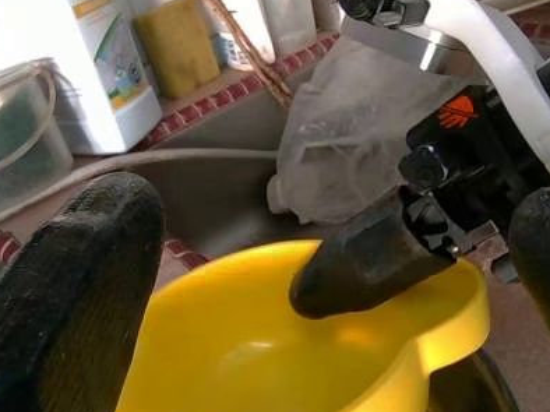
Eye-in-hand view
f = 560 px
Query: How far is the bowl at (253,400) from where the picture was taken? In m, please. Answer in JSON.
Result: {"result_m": 0.213}
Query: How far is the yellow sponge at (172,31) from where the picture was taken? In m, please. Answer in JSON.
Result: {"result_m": 0.575}
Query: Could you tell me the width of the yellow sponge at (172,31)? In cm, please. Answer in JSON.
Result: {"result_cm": 6.9}
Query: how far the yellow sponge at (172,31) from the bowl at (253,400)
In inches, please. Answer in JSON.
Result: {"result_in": 17.3}
